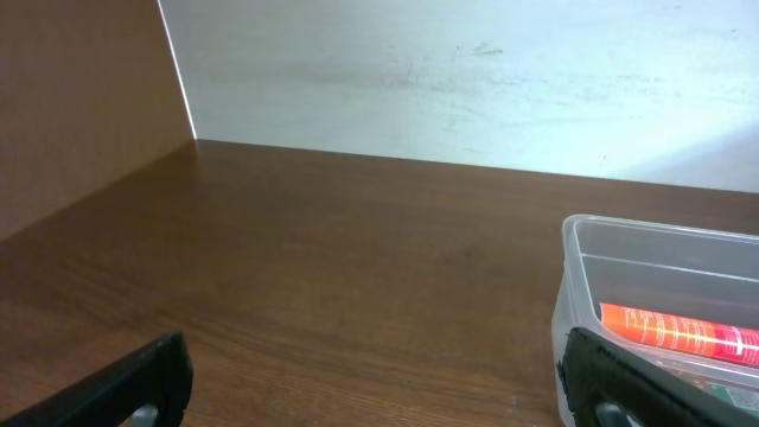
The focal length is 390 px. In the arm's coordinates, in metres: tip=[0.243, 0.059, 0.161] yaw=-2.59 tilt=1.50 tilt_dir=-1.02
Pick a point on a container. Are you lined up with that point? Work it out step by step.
Container: at (676, 271)
Spot straight below the gripper: below the picture
Error right in the picture ~ 0.221 m
Error up in the picture ~ 0.160 m
Picture right, in the arm's axes = (cos(yaw), sin(yaw)) = (cos(-2.59), sin(-2.59)) = (-0.852, -0.524)
Picture up, in the arm's axes = (-sin(yaw), cos(yaw)) = (0.524, -0.852)
Move = error right * picture right + error up * picture up = 0.221 * (-0.852, -0.524) + 0.160 * (0.524, -0.852) = (-0.104, -0.252) m
New position = tip + move = (0.243, 0.059) + (-0.104, -0.252) = (0.139, -0.193) m
Length of the move = sqrt((-0.104)**2 + (-0.252)**2) = 0.273 m
Lined up (within 0.02 m)? 0.273 >= 0.02, so no
